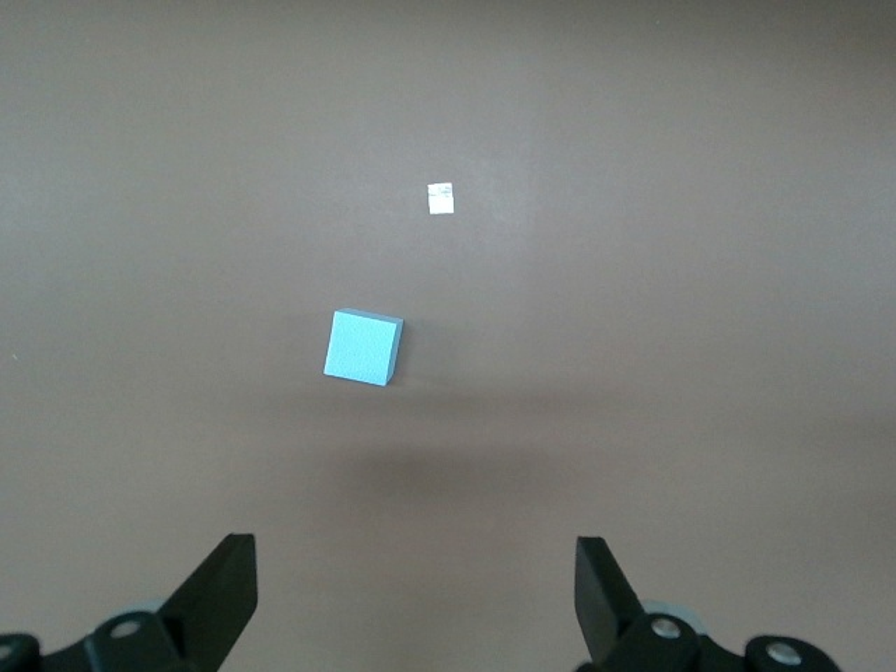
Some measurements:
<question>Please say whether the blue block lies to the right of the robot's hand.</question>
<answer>No</answer>
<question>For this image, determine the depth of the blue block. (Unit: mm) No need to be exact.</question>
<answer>511 millimetres</answer>
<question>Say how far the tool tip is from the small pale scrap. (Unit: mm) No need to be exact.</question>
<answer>437 millimetres</answer>
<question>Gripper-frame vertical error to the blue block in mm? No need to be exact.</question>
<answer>Up: 25 millimetres</answer>
